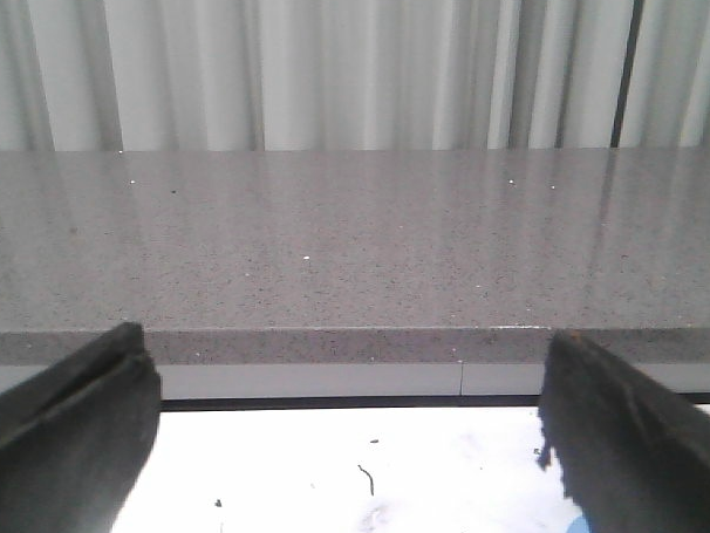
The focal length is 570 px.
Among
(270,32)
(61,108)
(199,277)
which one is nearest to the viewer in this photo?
(199,277)

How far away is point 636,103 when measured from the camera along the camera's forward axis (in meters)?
1.063

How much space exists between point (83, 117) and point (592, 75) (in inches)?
37.59

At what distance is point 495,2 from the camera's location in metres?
0.992

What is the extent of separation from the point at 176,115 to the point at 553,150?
2.379 ft

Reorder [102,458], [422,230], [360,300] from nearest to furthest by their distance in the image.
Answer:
[102,458] → [360,300] → [422,230]

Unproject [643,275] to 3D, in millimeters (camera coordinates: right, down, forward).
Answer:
(311, 10, 624)

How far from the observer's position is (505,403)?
1.916 ft

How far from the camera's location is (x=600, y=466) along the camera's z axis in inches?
3.50

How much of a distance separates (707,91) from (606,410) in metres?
1.191

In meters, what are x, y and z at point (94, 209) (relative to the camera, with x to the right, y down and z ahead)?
(-0.374, -0.083, 0.830)

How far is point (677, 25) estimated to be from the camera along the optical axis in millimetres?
1007

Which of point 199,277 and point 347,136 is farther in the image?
point 347,136

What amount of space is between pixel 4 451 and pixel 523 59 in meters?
1.113

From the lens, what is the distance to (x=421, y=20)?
1.008 meters

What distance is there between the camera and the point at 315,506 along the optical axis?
0.479 m

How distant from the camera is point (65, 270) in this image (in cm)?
65.5

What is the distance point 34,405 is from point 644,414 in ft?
0.263

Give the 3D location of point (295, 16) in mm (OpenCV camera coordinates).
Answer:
(-103, -435, 985)

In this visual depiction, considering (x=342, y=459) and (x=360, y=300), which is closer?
(x=342, y=459)

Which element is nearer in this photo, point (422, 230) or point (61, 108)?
point (422, 230)

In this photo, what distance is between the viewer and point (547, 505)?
47.7cm

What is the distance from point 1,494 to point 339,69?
1.059 metres
